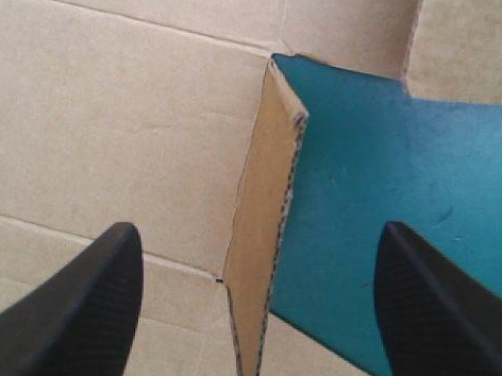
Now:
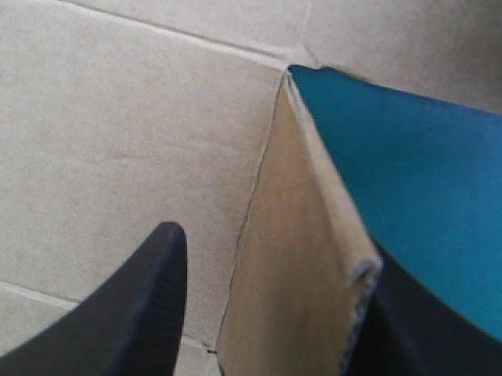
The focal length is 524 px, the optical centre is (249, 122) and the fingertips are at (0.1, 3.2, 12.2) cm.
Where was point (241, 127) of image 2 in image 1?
[239, 101]
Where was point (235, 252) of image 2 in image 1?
[236, 197]
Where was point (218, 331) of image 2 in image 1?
[224, 262]
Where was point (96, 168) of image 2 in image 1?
[134, 136]
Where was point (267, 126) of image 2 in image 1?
[258, 99]
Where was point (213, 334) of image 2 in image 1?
[220, 265]
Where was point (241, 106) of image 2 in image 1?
[239, 85]
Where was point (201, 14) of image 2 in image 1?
[210, 20]
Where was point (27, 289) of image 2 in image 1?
[78, 236]
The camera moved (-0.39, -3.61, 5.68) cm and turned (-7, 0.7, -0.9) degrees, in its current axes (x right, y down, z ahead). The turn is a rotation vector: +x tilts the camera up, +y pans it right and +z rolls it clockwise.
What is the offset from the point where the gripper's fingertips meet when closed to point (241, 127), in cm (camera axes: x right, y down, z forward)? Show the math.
In image 1: (239, 101)
Lens distortion: small
Without the rotation = (239, 101) rotated by (7, -0.7, 0.9) degrees = (233, 36)
Shift in y = 36 − 127 = -91 px
Pixels from centre = 36 − 122 = -86 px
Depth = (focal length × move down − pixels from centre × move ahead) ÷ shift = (524 × (-3.61) − (-86) × 5.68) ÷ (-91) = (-1891.64 − (-488.48)) ÷ (-91) = -1403.16 ÷ (-91) = 15.4 cm
Right of the camera = (x − centre x) × depth ÷ focal length = (241 − 249) × 15.4 ÷ 524 = -0.2 cm
Down from the camera = (y − centre y) × depth ÷ focal length = (127 − 122) × 15.4 ÷ 524 = 0.1 cm
Offset = (right, down, depth) − fingertips = (-0.2, 0.1, 15.4) − (0.1, 3.2, 12.2) = (-0.3, -3.1, 3.2) cm
Between the fingers? no
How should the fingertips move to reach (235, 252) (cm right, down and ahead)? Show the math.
In image 1: (236, 197)
Lens distortion: small
Without the rotation = (236, 197) rotated by (7, -0.7, 0.9) degrees = (229, 132)
Shift in y = 132 − 252 = -120 px
Pixels from centre = 132 − 122 = 10 px
Depth = (focal length × move down − pixels from centre × move ahead) ÷ shift = (524 × (-3.61) − 10 × 5.68) ÷ (-120) = (-1891.64 − 56.8) ÷ (-120) = -1948.44 ÷ (-120) = 16.2 cm
Right of the camera = (x − centre x) × depth ÷ focal length = (235 − 249) × 16.2 ÷ 524 = -0.4 cm
Down from the camera = (y − centre y) × depth ÷ focal length = (252 − 122) × 16.2 ÷ 524 = 4.0 cm
Offset = (right, down, depth) − fingertips = (-0.4, 4.0, 16.2) − (0.1, 3.2, 12.2) = (-0.5, 0.8, 4.0) cm
Between the fingers? no
